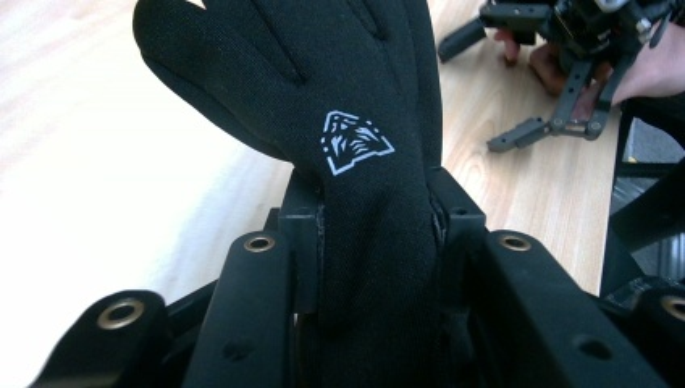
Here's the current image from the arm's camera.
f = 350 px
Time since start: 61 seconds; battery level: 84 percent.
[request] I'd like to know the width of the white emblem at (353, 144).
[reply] Approx. 0.015 metres.
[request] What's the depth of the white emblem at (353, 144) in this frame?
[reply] Approx. 0.087 metres.
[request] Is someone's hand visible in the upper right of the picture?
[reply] Yes, part of a person's hand can be seen there beside a dark mechanical device.
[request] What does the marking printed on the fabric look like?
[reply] It is a pale, pointed badge-like outline with a jagged design inside.
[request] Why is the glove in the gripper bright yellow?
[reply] It isn't yellow; it's black.
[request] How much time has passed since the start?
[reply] 61 seconds
